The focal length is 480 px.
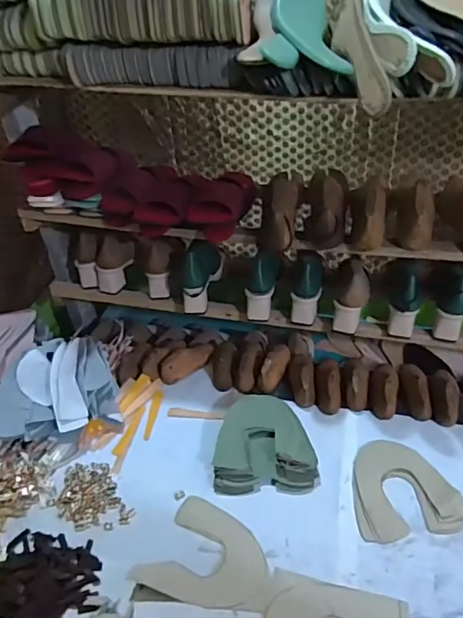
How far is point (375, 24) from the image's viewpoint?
2.075ft

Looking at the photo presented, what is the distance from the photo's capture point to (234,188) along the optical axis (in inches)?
35.05

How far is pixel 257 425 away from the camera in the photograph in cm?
87.2

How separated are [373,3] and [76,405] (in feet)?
2.61

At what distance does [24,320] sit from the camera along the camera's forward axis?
40.06 inches

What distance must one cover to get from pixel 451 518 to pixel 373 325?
1.224 feet

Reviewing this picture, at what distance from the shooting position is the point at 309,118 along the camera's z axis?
42.74 inches

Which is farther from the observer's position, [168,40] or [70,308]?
[70,308]

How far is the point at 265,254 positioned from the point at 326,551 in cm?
53.9

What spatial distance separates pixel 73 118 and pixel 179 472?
0.91m

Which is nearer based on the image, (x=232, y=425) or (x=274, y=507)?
(x=274, y=507)

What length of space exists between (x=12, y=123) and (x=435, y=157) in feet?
2.94

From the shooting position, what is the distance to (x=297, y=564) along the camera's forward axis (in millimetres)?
709

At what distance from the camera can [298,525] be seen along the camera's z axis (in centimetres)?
75.8

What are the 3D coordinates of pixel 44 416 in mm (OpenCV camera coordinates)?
(-346, 199, 884)

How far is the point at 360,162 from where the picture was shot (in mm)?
1106

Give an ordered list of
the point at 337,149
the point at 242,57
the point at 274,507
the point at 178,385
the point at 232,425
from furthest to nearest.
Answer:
the point at 337,149 → the point at 178,385 → the point at 232,425 → the point at 274,507 → the point at 242,57

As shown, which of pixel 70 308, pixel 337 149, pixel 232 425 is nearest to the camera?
pixel 232 425

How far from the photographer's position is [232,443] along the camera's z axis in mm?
843

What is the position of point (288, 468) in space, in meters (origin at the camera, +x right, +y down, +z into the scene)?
(0.096, 0.267, 0.804)

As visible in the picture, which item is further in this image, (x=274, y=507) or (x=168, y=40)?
(x=274, y=507)

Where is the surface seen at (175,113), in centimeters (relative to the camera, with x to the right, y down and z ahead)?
(-13.6, -47.2, 115.5)

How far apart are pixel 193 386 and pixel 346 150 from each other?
0.64 meters
